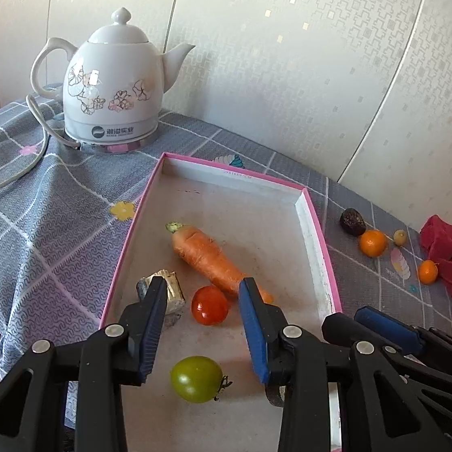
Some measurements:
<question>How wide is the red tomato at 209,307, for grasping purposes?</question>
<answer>1.1 inches</answer>
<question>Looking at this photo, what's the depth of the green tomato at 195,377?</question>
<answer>5.0 inches</answer>
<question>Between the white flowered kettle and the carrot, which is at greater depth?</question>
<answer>the white flowered kettle</answer>
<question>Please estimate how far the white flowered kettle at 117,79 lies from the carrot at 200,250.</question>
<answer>8.8 inches</answer>
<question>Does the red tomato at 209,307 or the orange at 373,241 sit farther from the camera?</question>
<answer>the orange</answer>
